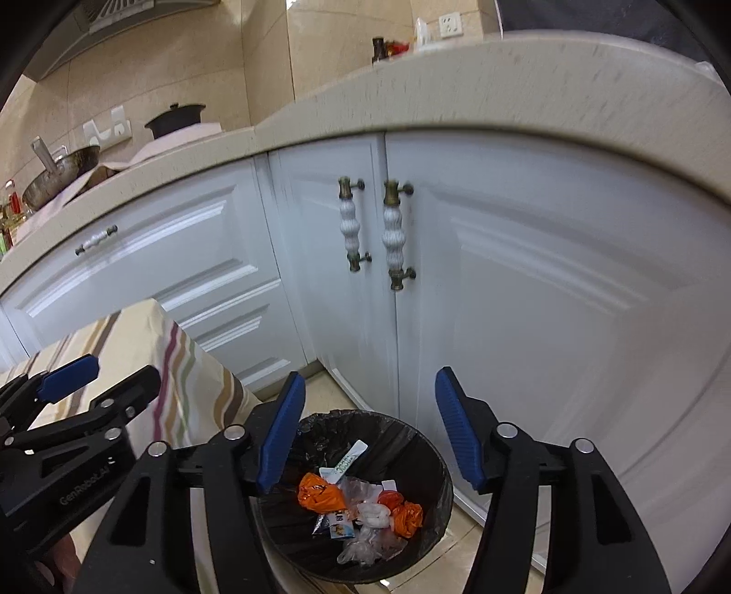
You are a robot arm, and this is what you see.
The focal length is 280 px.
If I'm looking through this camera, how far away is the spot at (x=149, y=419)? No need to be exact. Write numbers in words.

One hundred ninety-five millimetres.

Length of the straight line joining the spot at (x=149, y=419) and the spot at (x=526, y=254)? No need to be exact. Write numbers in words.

Three hundred sixty-three millimetres.

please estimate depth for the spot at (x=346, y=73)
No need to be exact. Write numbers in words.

Five hundred seventy-five millimetres.

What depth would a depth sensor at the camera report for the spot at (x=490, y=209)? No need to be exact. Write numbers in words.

One hundred ninety-one millimetres.

